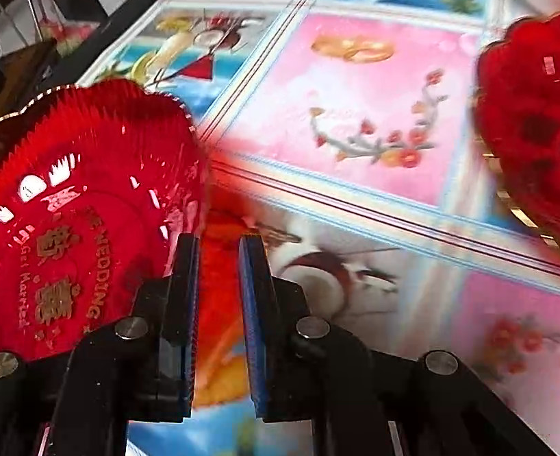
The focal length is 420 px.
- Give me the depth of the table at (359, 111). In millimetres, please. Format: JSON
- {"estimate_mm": 212}
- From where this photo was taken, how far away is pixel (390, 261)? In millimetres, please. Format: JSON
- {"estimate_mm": 169}
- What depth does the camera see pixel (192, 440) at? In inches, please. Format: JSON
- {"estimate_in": 5.8}
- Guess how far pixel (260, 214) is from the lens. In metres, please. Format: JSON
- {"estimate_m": 0.194}
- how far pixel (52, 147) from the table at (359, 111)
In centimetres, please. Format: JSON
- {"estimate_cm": 17.4}
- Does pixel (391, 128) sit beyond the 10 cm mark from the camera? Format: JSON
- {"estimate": true}
